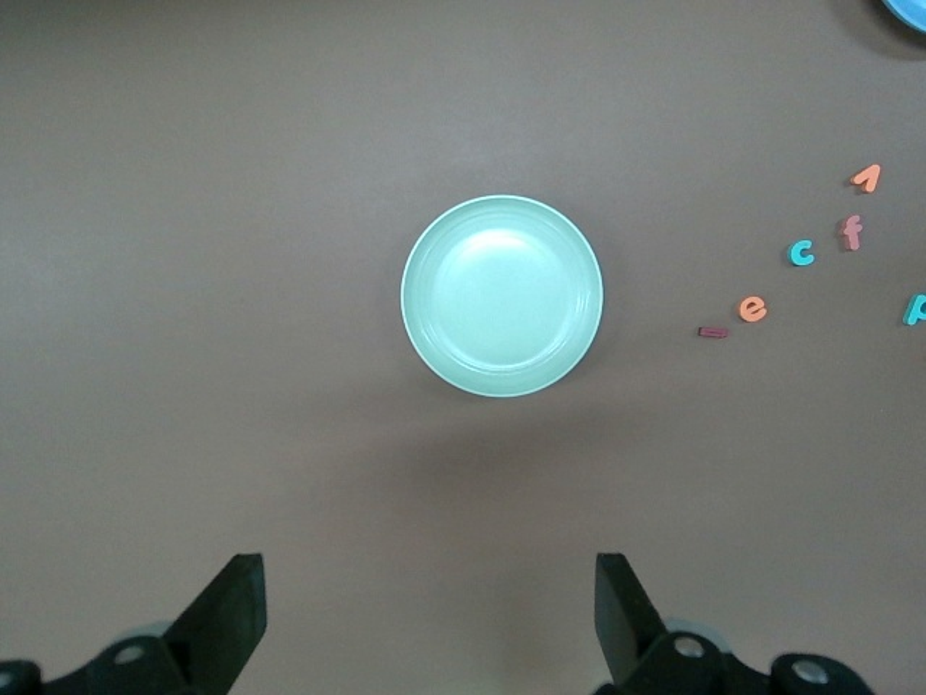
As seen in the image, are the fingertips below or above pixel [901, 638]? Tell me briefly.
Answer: In the image, the fingertips are above pixel [901, 638].
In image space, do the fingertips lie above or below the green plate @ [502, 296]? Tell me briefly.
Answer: In the shot, the fingertips are below the green plate @ [502, 296].
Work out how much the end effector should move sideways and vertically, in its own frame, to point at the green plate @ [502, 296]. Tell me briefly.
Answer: It's 1.8 in to the right and 3.3 in up.
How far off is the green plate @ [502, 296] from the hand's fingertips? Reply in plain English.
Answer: Straight-line range from the fingertips to the green plate @ [502, 296]: 16.6 in.
